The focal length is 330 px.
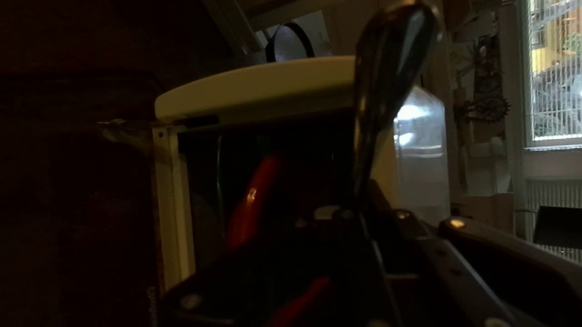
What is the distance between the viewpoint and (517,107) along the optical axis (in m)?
1.736

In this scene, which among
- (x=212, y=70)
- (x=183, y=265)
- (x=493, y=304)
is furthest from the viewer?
(x=212, y=70)

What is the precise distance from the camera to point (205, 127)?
248mm

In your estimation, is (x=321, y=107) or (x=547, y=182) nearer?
(x=321, y=107)

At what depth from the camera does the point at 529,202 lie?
1.727 metres

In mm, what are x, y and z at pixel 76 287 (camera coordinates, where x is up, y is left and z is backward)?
(-82, 145, -223)

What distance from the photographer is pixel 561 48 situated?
5.675 ft

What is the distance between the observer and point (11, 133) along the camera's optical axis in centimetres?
19.9

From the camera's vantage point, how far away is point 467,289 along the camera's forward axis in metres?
0.080

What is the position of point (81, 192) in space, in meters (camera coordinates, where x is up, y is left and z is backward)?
(-0.019, 0.146, -0.229)

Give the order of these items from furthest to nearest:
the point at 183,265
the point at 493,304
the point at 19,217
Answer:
1. the point at 183,265
2. the point at 19,217
3. the point at 493,304

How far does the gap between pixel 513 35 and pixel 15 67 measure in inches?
79.97

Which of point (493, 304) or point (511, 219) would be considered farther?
point (511, 219)

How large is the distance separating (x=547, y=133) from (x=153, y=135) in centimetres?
209.3

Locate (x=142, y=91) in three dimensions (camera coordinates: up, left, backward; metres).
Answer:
(0.061, 0.125, -0.275)

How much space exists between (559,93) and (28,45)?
2180 mm

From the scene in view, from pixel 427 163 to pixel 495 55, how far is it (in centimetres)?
193.2

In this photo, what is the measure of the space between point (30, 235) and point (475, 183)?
6.145ft

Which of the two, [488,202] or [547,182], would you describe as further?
[547,182]

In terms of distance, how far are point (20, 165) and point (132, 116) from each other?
84 millimetres

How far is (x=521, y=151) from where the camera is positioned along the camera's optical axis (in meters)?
1.756

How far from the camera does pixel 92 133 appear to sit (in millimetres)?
239

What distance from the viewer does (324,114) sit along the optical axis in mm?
205
